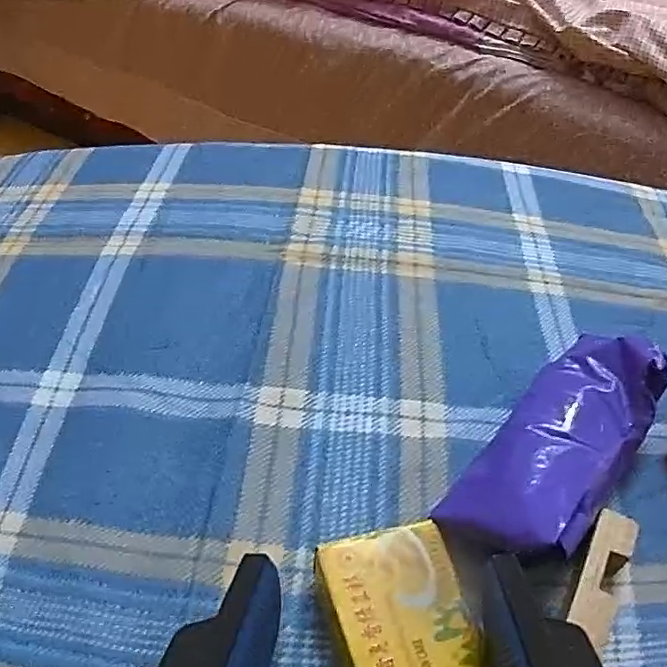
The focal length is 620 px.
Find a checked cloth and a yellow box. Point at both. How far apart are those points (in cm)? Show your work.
Checked cloth: pixel (75, 382), depth ≈ 16.0 cm
Yellow box: pixel (408, 644), depth ≈ 11.1 cm
Gap in the image plane ≈ 10.7 cm
Depth gap = 16.0 - 11.1 = 4.9 cm
Total distance = √(gap in the image plane² + depth gap²) = √(10.7² + 4.9²) = 11.8 cm
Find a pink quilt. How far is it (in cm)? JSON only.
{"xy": [625, 12], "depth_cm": 58.6}
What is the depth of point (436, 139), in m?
0.76
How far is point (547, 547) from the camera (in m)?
0.12
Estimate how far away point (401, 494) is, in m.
0.15
